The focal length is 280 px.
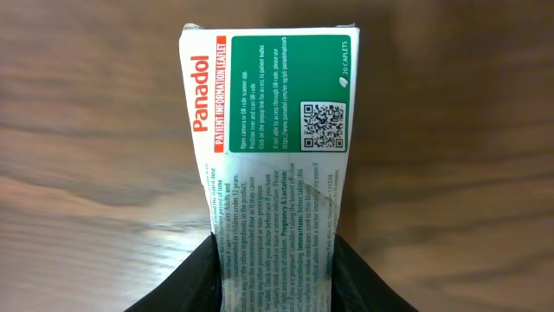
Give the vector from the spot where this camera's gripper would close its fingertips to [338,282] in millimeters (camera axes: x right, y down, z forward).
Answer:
(18, 0, -18)

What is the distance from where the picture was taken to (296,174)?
7.6cm

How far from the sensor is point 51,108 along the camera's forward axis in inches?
6.33

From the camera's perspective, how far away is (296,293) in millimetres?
79

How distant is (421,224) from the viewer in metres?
0.138

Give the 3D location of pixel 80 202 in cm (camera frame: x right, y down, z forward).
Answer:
(-11.1, 2.7, 16.0)

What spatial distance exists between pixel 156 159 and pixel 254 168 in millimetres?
97

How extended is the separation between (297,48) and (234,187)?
4.2 cm

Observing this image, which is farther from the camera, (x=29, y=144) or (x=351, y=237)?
(x=29, y=144)

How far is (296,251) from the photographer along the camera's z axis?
7.8cm

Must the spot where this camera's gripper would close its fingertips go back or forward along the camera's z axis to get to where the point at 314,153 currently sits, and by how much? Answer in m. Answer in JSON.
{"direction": "back", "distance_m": 0.018}

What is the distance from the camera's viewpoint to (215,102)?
0.258 feet

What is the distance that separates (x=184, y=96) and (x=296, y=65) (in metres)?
0.093

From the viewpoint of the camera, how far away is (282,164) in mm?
76

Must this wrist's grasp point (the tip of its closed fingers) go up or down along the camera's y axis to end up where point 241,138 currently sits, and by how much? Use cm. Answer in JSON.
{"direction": "up", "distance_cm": 3.9}

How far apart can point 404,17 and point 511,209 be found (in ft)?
0.347

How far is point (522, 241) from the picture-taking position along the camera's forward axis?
13.3cm

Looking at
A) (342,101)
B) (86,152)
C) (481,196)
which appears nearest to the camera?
(342,101)

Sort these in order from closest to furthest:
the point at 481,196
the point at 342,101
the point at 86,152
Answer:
the point at 342,101 → the point at 481,196 → the point at 86,152

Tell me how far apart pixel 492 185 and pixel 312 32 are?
12.1 cm

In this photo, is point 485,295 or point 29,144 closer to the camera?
point 485,295

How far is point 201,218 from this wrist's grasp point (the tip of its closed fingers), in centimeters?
6.9

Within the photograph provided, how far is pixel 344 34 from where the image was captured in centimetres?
7.6

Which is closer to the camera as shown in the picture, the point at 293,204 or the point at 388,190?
the point at 293,204

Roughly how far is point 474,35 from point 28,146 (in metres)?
0.248

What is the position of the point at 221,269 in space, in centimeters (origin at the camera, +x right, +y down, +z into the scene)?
(-1.5, 3.3, 7.9)

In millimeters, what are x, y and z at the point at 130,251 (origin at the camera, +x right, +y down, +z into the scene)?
(-81, 54, 157)
